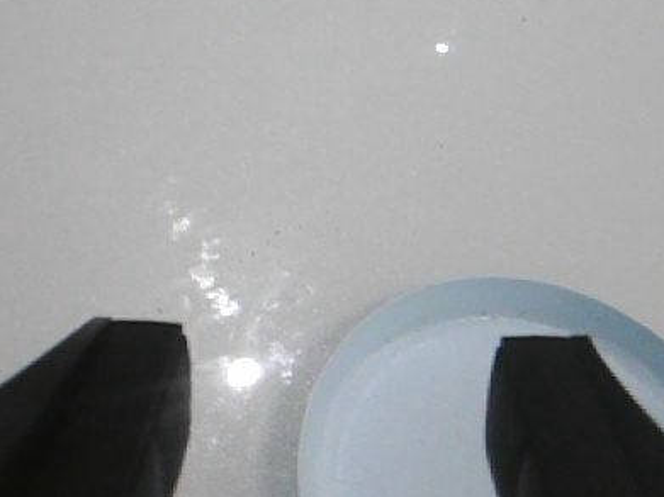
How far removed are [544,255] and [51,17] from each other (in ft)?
1.089

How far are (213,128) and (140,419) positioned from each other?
1.260ft

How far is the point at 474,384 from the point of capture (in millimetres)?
372

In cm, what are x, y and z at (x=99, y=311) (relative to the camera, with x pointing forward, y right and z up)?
(38.3, -10.5, -2.8)

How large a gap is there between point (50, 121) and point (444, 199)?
0.720ft

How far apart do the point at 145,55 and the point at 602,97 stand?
0.922 ft

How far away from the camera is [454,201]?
17.41 inches

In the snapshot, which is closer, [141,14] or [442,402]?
[442,402]

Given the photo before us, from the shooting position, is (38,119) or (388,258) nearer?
(388,258)

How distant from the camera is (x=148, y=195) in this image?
0.429 metres

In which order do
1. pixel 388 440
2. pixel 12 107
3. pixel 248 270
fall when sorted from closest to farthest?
pixel 388 440, pixel 248 270, pixel 12 107

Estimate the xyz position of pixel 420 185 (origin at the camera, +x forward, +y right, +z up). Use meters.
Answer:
(0.448, 0.048, 0.034)

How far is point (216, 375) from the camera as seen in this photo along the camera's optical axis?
1.200 feet

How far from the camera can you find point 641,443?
9.0cm

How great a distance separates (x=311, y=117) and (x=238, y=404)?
0.187 m

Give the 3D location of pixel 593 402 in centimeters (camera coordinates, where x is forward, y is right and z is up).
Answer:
(9.7, 3.0, -1.8)

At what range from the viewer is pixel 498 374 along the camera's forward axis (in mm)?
107

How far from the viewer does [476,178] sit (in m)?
0.455

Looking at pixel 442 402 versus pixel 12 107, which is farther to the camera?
pixel 12 107

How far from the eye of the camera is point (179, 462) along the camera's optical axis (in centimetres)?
10.9

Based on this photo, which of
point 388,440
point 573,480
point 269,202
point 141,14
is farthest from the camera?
point 141,14

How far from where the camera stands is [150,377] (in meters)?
0.101

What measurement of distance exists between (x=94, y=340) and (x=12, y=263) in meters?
0.312
